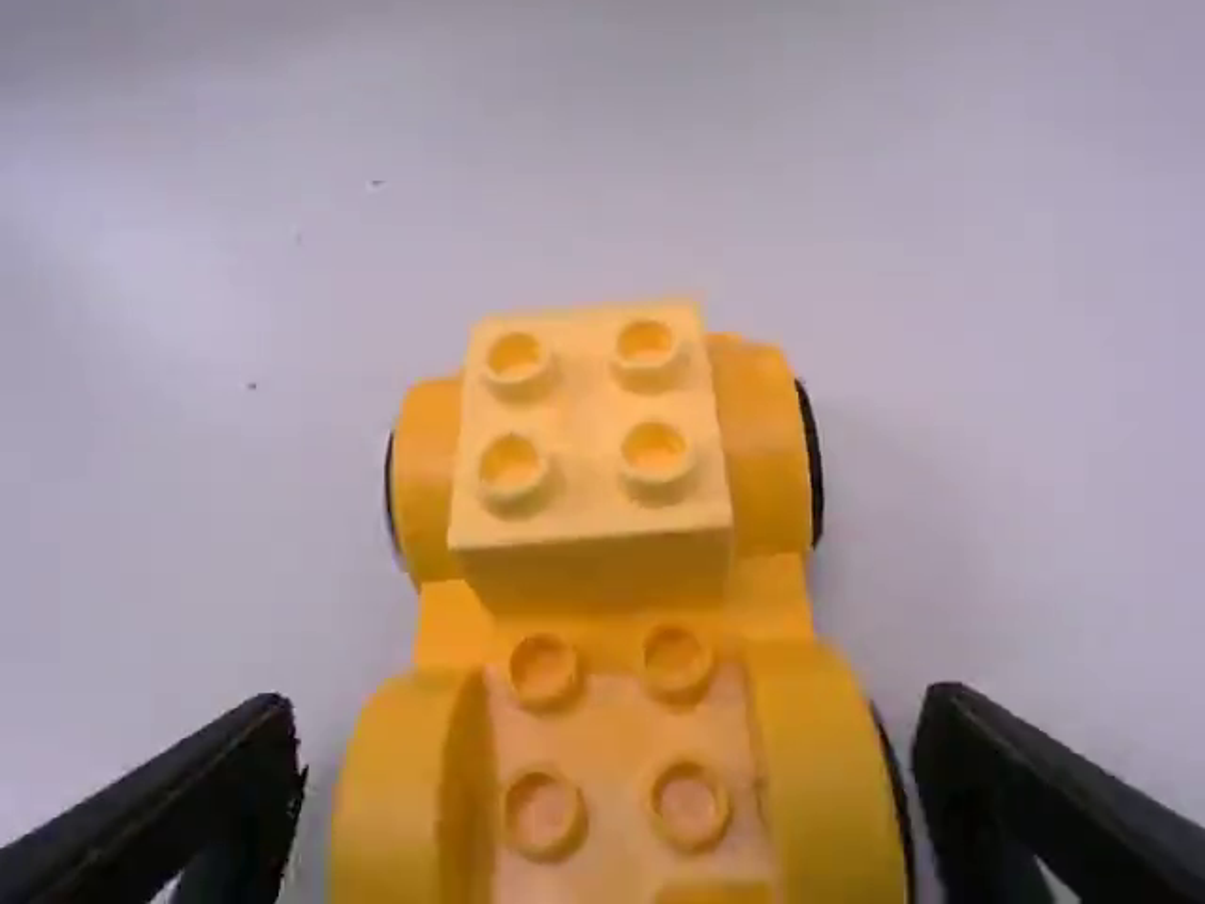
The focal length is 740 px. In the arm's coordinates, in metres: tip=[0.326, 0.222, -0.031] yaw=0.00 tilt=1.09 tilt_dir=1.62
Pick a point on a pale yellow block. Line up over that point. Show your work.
Pale yellow block: at (594, 422)
Where the gripper would land: (610, 731)
Gap right in the picture ~ 0.001 m
Gap up in the picture ~ 0.027 m
Picture right, in the arm's axes = (cos(yaw), sin(yaw)) = (cos(0.00), sin(0.00)) = (1.000, 0.000)
Picture up, in the arm's axes = (-sin(yaw), cos(yaw)) = (0.000, 1.000)
Move = gap right * picture right + gap up * picture up = 0.001 * (1.000, 0.000) + 0.027 * (0.000, 1.000) = (0.001, 0.027) m
Target = tip + move = (0.326, 0.222) + (0.001, 0.027) = (0.327, 0.249) m
Length of the move = sqrt(0.001**2 + 0.027**2) = 0.027 m
Lined up before the move (within 0.02 m)? 0.027 >= 0.02, so no
